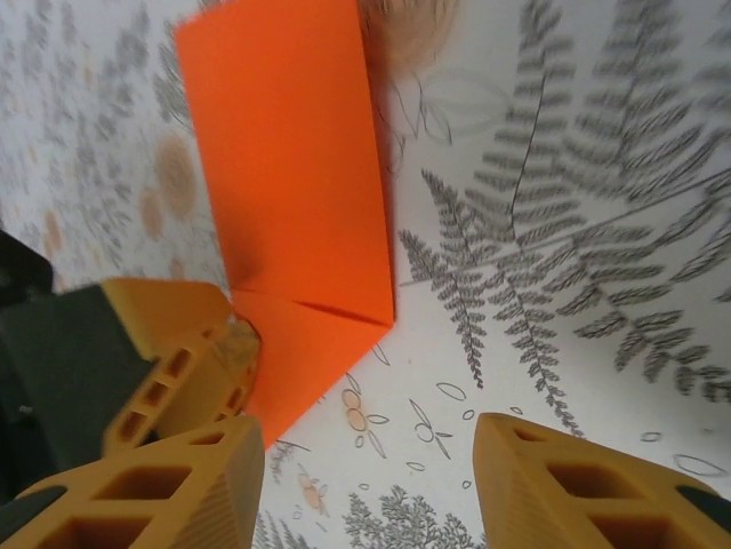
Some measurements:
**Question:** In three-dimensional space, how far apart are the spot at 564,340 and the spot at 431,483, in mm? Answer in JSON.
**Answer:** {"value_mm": 72}

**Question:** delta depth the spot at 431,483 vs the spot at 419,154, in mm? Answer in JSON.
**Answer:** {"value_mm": 26}

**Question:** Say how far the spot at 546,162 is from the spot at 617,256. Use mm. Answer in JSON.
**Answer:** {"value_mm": 25}

